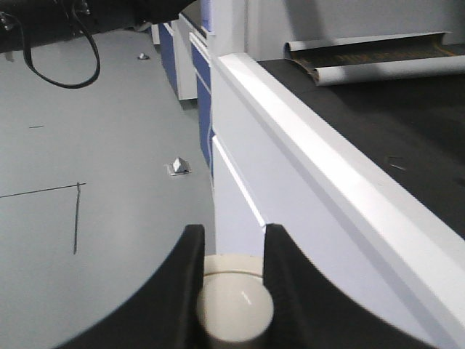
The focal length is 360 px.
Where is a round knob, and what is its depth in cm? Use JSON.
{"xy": [234, 305], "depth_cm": 7.3}
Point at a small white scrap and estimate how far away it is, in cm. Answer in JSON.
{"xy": [178, 167], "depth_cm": 177.5}
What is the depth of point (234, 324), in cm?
7.0
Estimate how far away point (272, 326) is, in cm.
6.7
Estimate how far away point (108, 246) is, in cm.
134.4
